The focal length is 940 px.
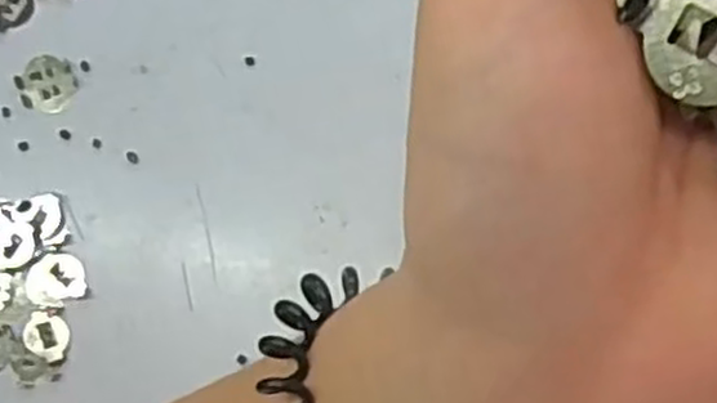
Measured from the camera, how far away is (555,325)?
0.412 ft

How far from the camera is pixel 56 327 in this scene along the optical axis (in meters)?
0.353

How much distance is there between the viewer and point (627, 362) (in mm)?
129

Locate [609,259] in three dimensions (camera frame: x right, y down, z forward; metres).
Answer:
(0.033, 0.008, 0.125)

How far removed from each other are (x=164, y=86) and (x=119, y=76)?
19mm

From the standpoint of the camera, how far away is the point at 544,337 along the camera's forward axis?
12.6 cm

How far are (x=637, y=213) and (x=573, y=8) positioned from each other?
0.093 feet

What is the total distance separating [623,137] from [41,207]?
0.286 meters

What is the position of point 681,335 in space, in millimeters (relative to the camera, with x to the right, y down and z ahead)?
(44, 18, 129)

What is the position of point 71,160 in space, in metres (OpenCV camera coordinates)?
(-0.112, -0.016, 0.366)

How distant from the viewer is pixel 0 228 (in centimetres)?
36.1

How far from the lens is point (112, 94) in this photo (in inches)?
14.51

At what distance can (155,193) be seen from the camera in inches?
14.10

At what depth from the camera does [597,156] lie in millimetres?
123

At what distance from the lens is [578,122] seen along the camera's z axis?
12.2 centimetres
